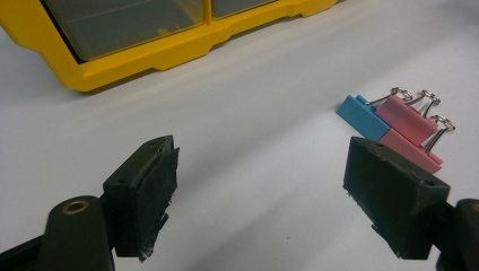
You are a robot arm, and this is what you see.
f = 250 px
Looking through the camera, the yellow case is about 6 inches away.
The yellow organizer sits 8 inches from the camera.
